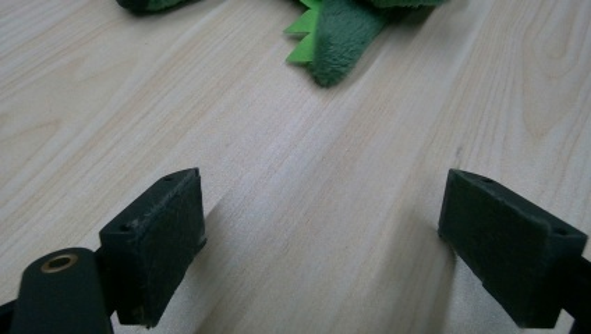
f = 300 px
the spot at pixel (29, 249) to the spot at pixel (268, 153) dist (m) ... 0.09
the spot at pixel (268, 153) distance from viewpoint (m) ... 0.12
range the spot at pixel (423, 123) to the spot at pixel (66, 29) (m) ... 0.18
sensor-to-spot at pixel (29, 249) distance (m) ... 0.10
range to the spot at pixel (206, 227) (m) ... 0.10
